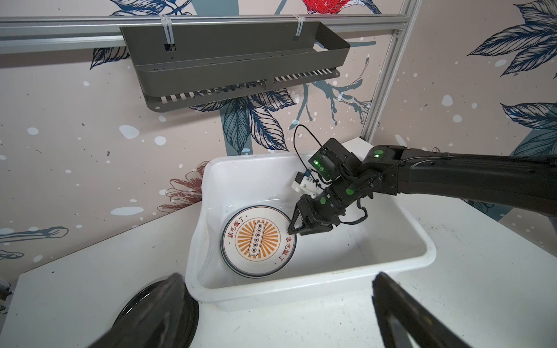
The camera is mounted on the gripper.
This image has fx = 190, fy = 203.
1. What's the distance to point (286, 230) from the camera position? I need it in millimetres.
It's roughly 501 millimetres from the lens.
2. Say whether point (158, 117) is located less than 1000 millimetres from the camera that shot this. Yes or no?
yes
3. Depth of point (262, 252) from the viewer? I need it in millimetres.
I'd estimate 462 millimetres.
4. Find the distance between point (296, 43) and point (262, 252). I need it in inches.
About 18.6 inches.
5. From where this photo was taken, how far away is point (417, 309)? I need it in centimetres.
Point (417, 309) sits about 7.0 centimetres away.
